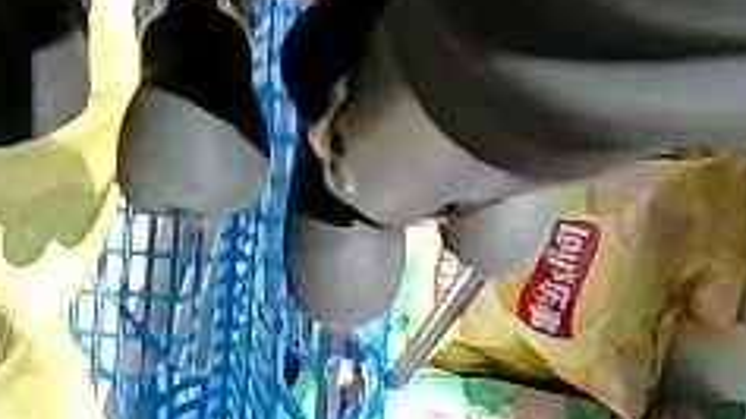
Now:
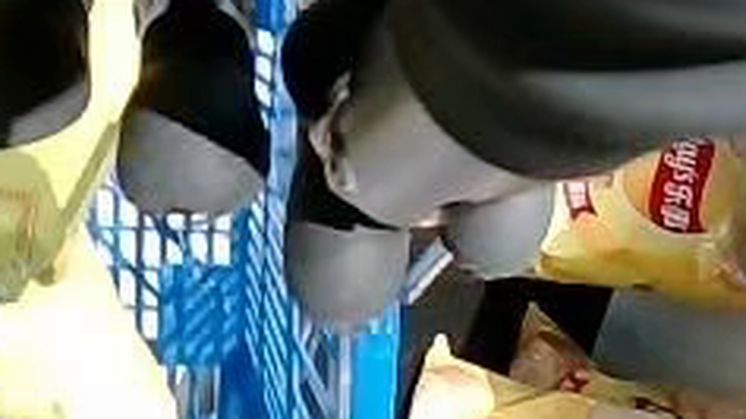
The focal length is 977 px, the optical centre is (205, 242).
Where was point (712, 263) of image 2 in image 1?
out of view
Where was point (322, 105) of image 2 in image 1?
on the gripper
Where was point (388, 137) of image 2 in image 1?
on the gripper
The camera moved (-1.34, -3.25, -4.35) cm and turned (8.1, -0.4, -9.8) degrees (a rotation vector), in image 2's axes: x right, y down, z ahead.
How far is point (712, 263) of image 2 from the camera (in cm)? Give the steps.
In image 1: out of view, so can't triangulate
Depth: about 73.1 cm
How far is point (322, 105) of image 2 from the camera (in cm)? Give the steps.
In image 1: it moves with the camera, so can't triangulate
Depth: about 12.4 cm
